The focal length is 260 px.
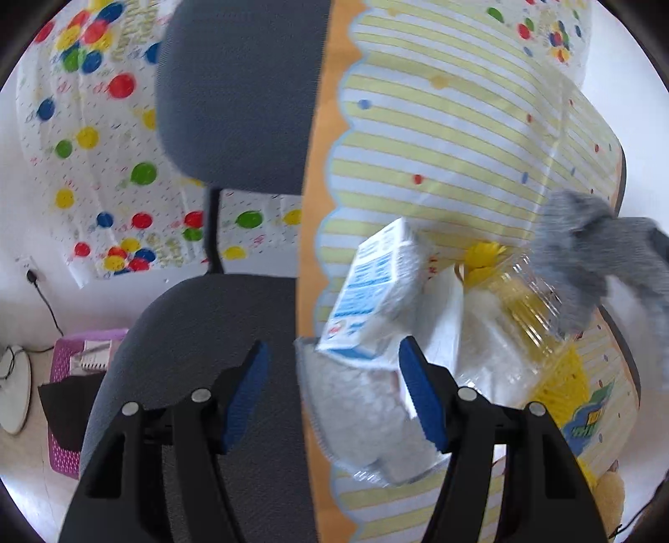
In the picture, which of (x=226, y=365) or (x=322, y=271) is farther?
(x=322, y=271)

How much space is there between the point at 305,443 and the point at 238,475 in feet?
0.175

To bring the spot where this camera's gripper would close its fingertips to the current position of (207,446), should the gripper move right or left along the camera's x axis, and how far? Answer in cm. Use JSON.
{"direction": "left", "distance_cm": 3.3}

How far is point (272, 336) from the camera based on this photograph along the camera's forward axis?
207 millimetres

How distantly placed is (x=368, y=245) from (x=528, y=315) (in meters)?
0.159

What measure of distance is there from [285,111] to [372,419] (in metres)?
0.249

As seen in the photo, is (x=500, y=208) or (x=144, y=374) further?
(x=500, y=208)

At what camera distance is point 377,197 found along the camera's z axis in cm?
20.8

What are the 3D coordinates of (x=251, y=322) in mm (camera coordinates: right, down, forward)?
(-71, 36, 213)

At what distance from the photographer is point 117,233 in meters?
0.355

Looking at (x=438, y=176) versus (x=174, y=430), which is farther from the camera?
(x=438, y=176)

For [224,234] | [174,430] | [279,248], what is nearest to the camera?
[174,430]

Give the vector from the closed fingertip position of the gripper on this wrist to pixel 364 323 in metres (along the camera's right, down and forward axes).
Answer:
(0.018, -0.010, 0.020)

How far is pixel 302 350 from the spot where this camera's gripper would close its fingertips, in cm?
6.6

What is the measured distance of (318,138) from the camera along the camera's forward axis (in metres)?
0.186

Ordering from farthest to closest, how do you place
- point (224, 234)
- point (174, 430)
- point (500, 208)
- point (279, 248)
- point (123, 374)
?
point (279, 248), point (224, 234), point (500, 208), point (123, 374), point (174, 430)

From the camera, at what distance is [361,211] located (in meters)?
0.213

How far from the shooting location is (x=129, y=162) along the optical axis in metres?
0.279

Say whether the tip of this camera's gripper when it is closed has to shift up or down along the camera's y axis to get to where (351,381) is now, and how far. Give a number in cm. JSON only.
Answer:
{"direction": "down", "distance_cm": 4.2}

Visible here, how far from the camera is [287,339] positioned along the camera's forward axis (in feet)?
0.681

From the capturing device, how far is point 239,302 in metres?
0.226

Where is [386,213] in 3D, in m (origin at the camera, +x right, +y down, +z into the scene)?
(0.046, -0.059, 0.216)

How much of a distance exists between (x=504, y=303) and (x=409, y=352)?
14.6cm

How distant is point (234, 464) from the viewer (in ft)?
0.431

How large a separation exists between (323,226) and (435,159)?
0.379ft

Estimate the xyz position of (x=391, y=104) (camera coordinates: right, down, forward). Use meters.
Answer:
(0.048, -0.144, 0.170)

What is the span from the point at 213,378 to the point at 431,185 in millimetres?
241
